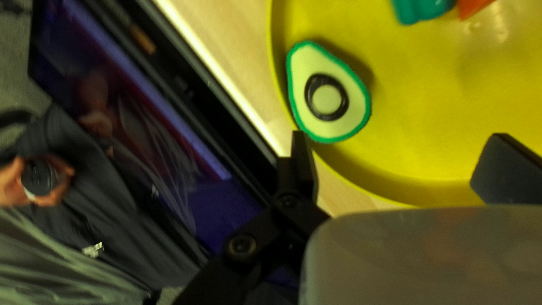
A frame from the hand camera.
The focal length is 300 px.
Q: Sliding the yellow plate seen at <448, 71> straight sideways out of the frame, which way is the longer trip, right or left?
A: Left
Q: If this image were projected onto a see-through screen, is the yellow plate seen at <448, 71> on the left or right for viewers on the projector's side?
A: Right
